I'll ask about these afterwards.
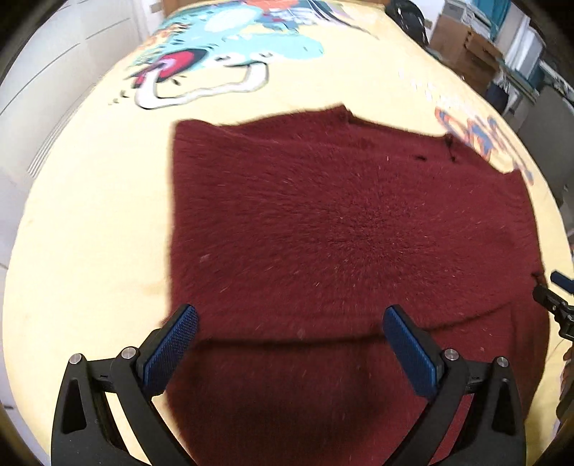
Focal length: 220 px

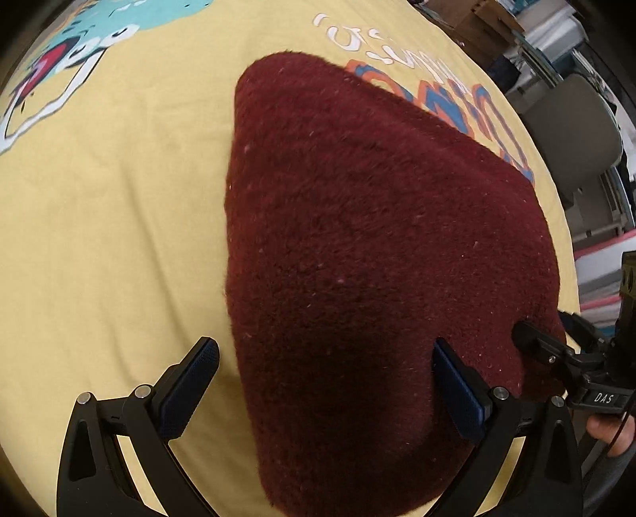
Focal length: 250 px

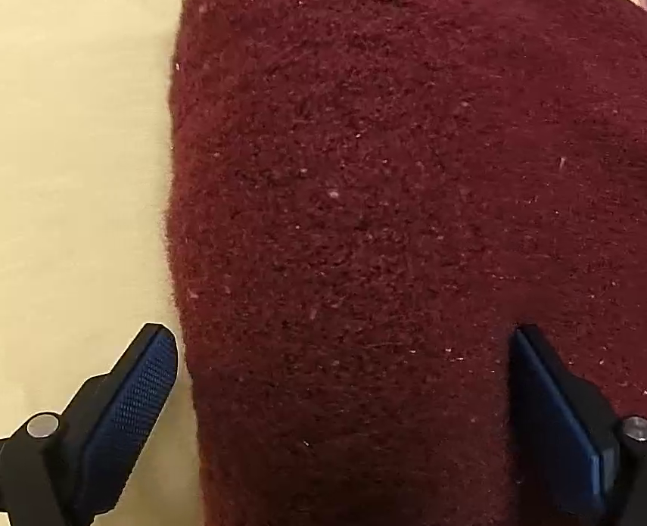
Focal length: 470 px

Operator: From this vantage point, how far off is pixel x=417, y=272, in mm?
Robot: 98
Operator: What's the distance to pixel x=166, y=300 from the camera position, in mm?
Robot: 153
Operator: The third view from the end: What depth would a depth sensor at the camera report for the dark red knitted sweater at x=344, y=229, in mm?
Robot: 167
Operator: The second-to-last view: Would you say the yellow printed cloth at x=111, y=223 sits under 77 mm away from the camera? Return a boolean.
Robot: False
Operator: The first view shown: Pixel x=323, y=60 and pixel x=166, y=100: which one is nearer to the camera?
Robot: pixel x=166, y=100
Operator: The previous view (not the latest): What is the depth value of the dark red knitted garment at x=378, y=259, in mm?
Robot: 106
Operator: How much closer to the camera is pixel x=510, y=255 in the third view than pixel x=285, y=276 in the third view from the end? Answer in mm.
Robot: 47
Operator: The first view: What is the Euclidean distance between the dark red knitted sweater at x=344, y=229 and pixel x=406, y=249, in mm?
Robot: 57
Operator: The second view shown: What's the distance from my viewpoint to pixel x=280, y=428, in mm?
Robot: 86
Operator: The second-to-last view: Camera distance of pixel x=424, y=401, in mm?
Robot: 95
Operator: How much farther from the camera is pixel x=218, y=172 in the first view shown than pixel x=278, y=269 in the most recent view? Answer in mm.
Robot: 83
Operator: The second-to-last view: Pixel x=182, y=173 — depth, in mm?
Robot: 122
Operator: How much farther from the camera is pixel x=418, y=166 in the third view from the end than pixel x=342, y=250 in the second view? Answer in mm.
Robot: 95
